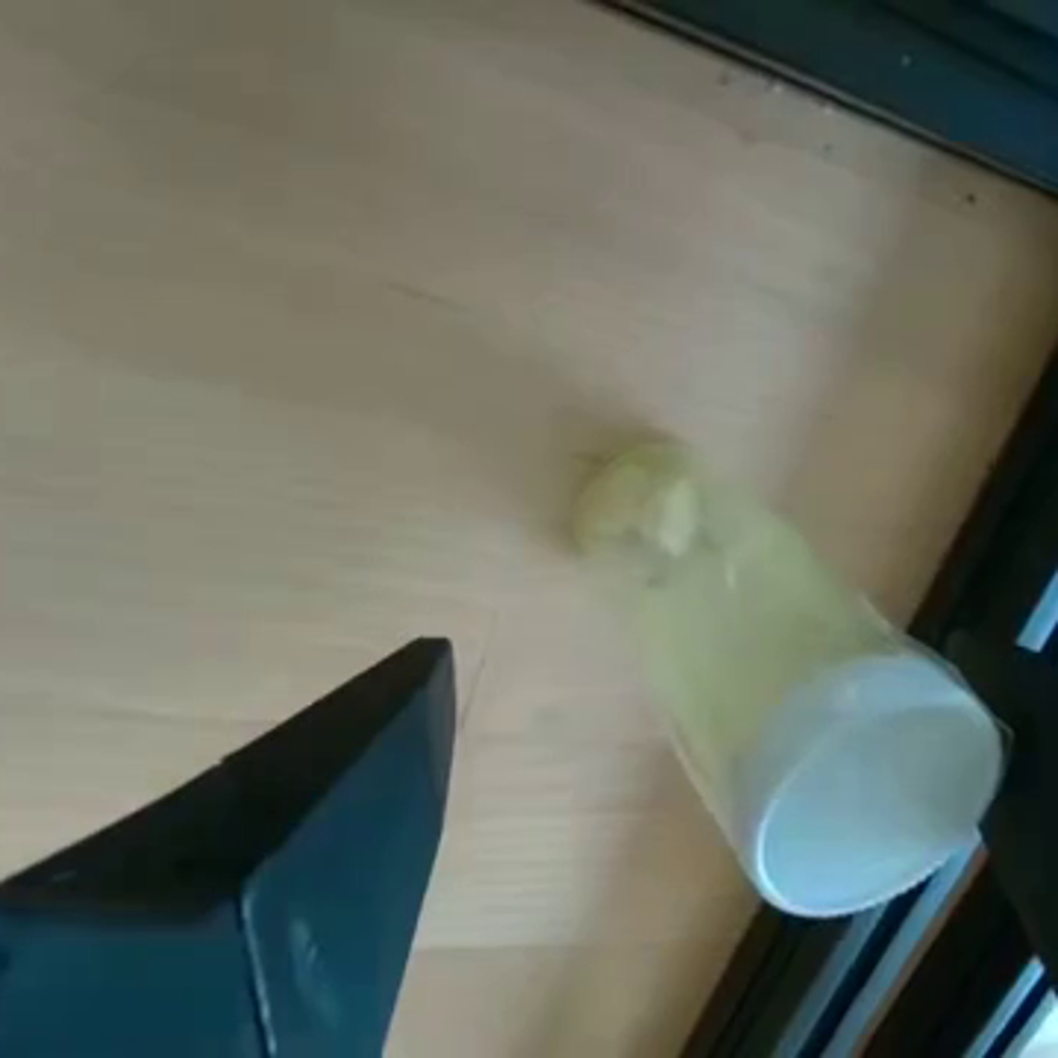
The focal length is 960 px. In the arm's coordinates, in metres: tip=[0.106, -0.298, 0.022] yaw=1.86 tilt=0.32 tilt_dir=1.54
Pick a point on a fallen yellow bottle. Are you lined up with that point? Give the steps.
Fallen yellow bottle: pixel (780, 692)
Where the gripper would land: (703, 687)
Offset right in the picture ≈ 0.000 m
Offset up in the picture ≈ 0.013 m
Picture right, in the arm's axes = (cos(yaw), sin(yaw)) = (cos(1.86), sin(1.86)) = (-0.285, 0.958)
Picture up, in the arm's axes = (-sin(yaw), cos(yaw)) = (-0.958, -0.285)
Move = offset right * picture right + offset up * picture up = 0.000 * (-0.285, 0.958) + 0.013 * (-0.958, -0.285) = (-0.012, -0.004) m
Goal = tip + move = (0.106, -0.298) + (-0.012, -0.004) = (0.094, -0.302) m
Distance to move = sqrt((-0.012)^2 + (-0.004)^2) = 0.013 m
Lined up (within 0.02 m)? 0.013 < 0.02, so yes
